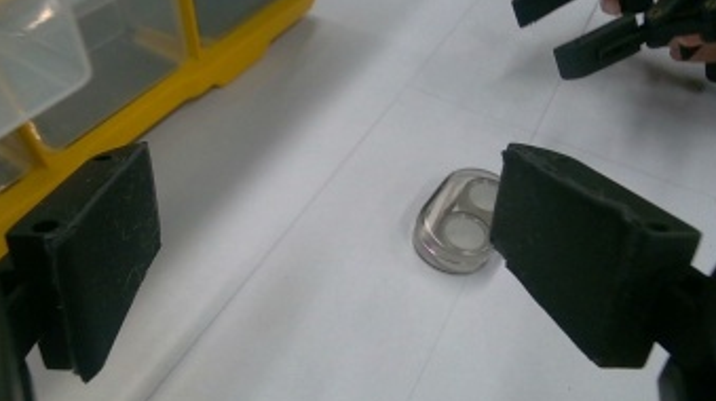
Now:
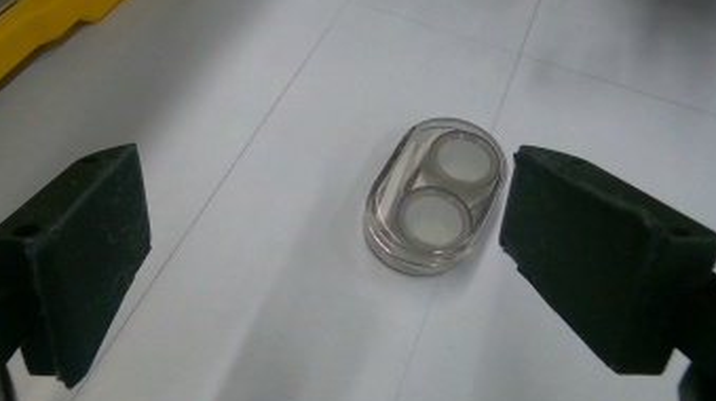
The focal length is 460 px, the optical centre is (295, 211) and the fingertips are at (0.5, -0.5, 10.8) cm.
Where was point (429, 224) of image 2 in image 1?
[462, 235]
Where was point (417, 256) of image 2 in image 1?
[452, 255]
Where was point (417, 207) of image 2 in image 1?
[453, 224]
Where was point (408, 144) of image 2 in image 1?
[448, 184]
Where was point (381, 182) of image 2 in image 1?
[427, 207]
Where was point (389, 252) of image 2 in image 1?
[432, 252]
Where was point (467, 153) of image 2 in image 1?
[490, 192]
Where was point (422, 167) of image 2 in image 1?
[458, 200]
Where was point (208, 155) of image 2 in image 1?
[299, 183]
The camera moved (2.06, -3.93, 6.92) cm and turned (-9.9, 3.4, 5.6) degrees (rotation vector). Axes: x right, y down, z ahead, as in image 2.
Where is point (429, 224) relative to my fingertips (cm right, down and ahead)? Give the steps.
Match in image 1: (462, 235)
Lens distortion: small
Corrected for the turn = (462, 235) rotated by (9.9, -3.4, -5.6) degrees = (431, 141)
Shift in y = 141 - 224 = -83 px
Pixels from centre = 141 - 211 = -70 px
Depth = (focal length * move down - pixels from centre * move ahead) / shift = (460 * (-3.93) - (-70) * 6.92) / (-83) = (-1807.8 - (-484.4)) / (-83) = -1323.4 / (-83) = 15.9 cm
Right of the camera = (x - centre x) * depth / focal length = (429 - 295) * 15.9 / 460 = 4.6 cm
Down from the camera = (y - centre y) * depth / focal length = (224 - 211) * 15.9 / 460 = 0.4 cm
Offset = (right, down, depth) - fingertips = (4.6, 0.4, 15.9) - (0.5, -0.5, 10.8) = (4.1, 0.9, 5.1) cm
Between the fingers? no
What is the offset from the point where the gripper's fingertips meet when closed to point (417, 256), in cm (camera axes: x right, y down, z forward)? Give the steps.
Match in image 1: (452, 255)
Lens distortion: small
Corrected for the turn = (452, 255) rotated by (9.9, -3.4, -5.6) degrees = (422, 161)
Shift in y = 161 - 256 = -95 px
Pixels from centre = 161 - 211 = -50 px
Depth = (focal length * move down - pixels from centre * move ahead) / shift = (460 * (-3.93) - (-50) * 6.92) / (-95) = (-1807.8 - (-346)) / (-95) = -1461.8 / (-95) = 15.4 cm
Right of the camera = (x - centre x) * depth / focal length = (417 - 295) * 15.4 / 460 = 4.1 cm
Down from the camera = (y - centre y) * depth / focal length = (256 - 211) * 15.4 / 460 = 1.5 cm
Offset = (right, down, depth) - fingertips = (4.1, 1.5, 15.4) - (0.5, -0.5, 10.8) = (3.6, 2.0, 4.6) cm
Between the fingers? no
